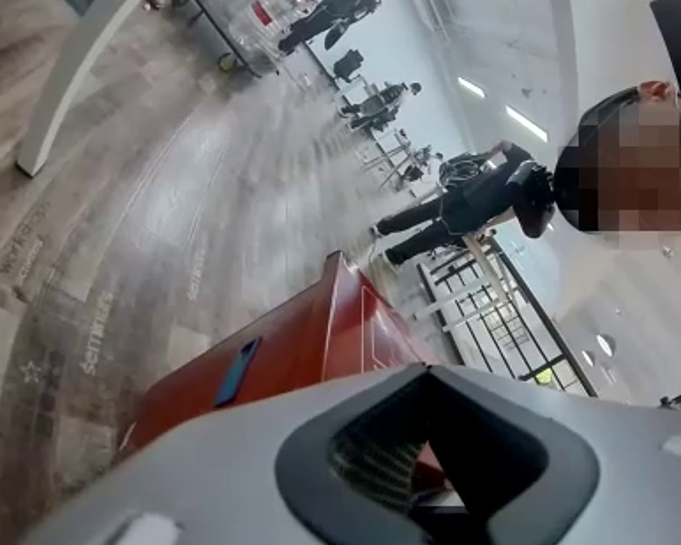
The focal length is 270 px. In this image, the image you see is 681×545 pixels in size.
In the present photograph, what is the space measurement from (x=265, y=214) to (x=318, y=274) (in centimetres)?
36.3

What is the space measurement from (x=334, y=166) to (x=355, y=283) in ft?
7.873

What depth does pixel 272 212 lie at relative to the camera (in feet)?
4.036

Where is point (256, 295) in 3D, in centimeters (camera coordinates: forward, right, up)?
(91.6, -27.7, -7.7)

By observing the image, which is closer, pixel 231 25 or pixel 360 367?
pixel 360 367

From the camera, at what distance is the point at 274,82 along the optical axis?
212.4 centimetres

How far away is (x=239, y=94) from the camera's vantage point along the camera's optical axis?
56.85 inches

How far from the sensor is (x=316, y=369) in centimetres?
16.0

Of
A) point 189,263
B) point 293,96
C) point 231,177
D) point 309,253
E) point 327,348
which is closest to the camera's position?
point 327,348

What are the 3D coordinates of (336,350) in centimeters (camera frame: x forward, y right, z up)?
(17.6, -0.4, -5.0)

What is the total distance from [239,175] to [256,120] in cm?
61.1

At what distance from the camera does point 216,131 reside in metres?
1.119

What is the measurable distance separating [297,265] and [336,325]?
40.23 inches

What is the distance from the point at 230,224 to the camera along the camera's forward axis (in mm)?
966

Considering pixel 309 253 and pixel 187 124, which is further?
pixel 309 253

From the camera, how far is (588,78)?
1.136m

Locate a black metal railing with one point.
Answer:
(503, 311)

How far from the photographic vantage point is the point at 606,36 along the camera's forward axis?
841 mm

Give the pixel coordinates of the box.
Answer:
(267, 383)
